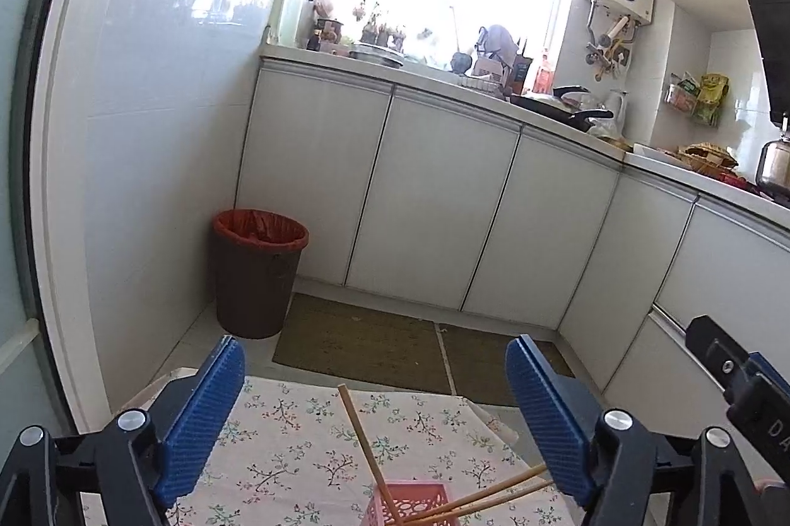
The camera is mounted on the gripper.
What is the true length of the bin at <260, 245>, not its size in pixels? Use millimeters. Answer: 368
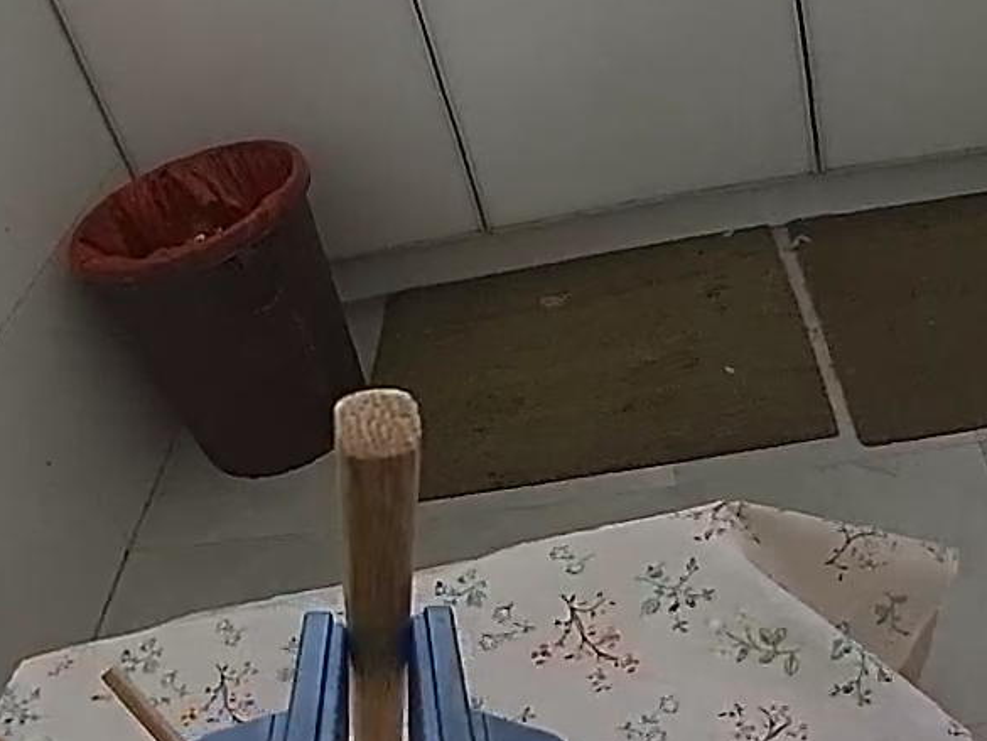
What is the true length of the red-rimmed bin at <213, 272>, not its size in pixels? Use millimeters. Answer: 364
